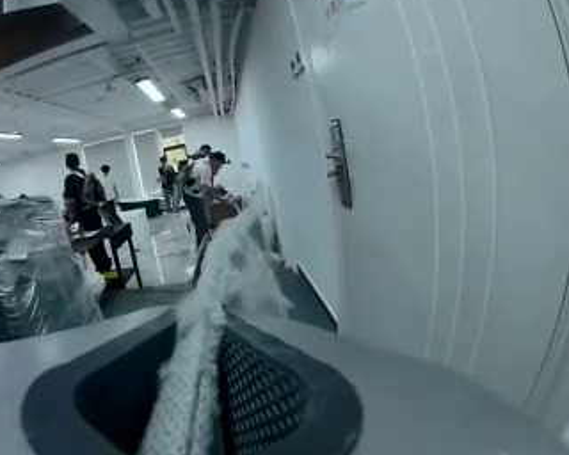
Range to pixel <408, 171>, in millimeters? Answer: 680 mm
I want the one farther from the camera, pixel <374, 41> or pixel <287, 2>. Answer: pixel <287, 2>
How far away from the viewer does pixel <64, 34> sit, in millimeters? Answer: 1263 mm
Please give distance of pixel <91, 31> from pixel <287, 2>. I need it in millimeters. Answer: 1633 mm
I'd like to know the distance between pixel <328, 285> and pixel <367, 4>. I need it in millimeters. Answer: 1335 mm
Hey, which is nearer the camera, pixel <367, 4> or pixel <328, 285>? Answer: pixel <367, 4>
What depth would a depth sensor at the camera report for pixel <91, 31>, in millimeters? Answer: 1358 mm
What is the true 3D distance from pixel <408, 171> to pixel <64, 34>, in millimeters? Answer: 2456 mm
